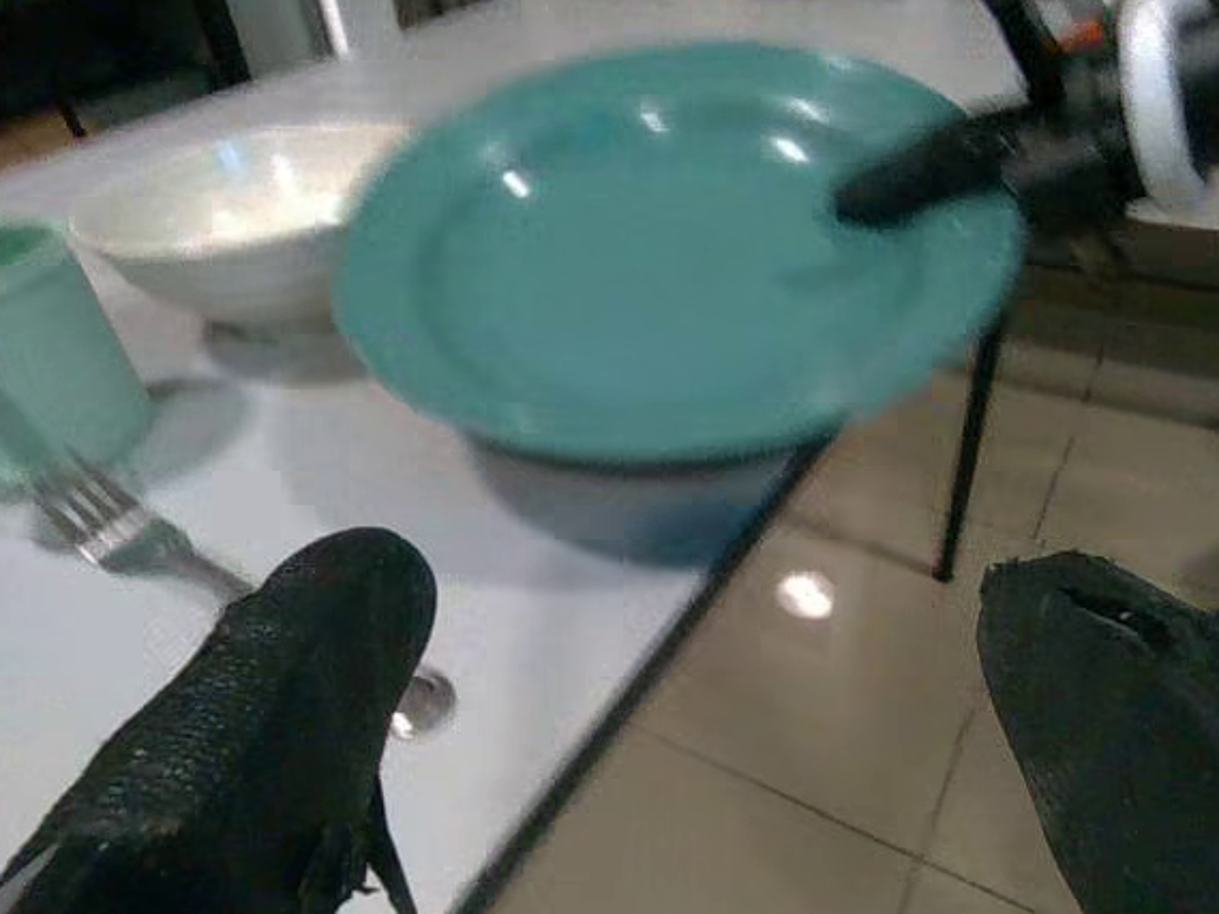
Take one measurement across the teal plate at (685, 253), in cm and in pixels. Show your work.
Physical span ~ 21.6 cm
Edges: (335, 297), (1015, 212)
Span in the image = sqrt((1015 - 335)**2 + (297 - 212)**2) = 685 px
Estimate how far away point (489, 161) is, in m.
0.35
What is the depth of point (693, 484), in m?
0.28
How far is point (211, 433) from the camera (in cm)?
33.7
